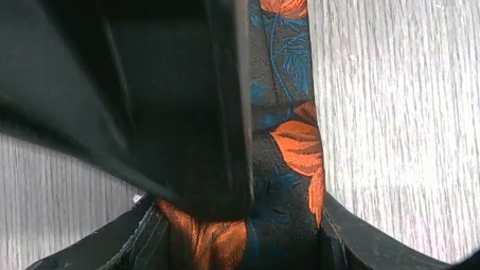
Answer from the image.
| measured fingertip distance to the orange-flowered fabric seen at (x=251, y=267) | 0.047 m |
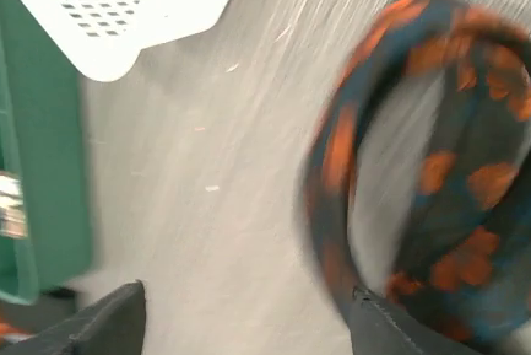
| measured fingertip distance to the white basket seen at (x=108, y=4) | 0.276 m |
